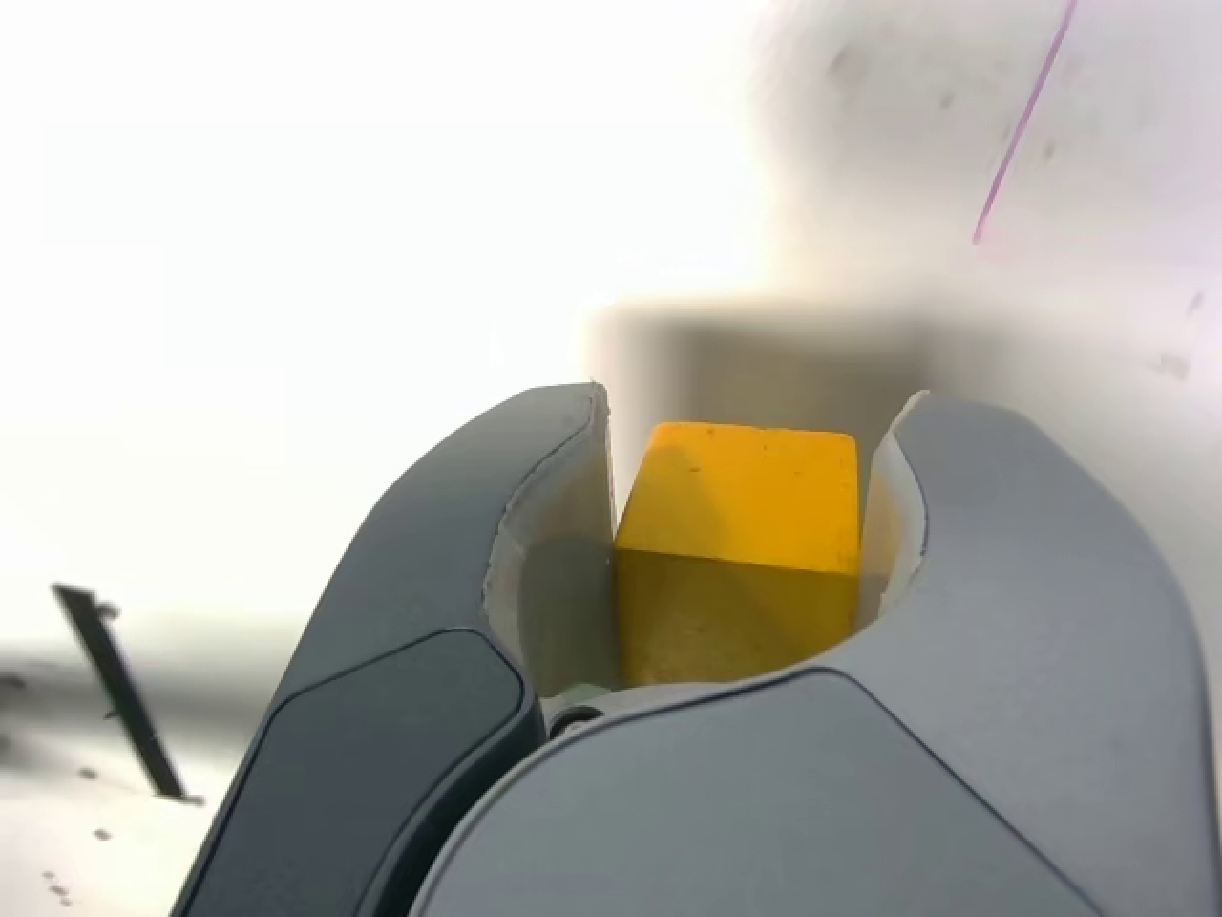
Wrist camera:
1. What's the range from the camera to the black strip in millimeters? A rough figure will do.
around 331 millimetres
